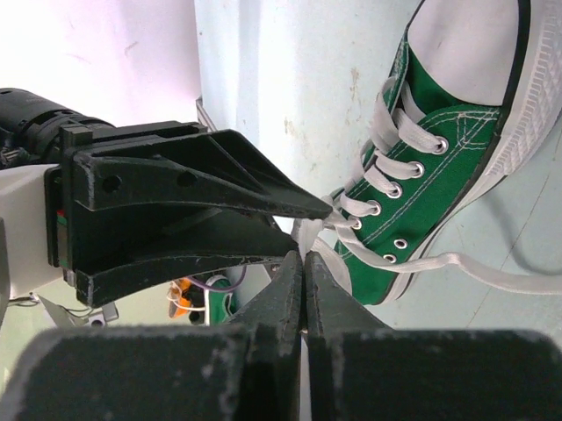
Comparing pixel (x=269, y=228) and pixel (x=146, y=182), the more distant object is pixel (x=269, y=228).
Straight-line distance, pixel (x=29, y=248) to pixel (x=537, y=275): 24 cm.
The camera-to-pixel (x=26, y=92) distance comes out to 24 cm.
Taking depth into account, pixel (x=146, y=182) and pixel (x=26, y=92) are 14 cm apart.
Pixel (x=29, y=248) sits 17 cm from the camera.
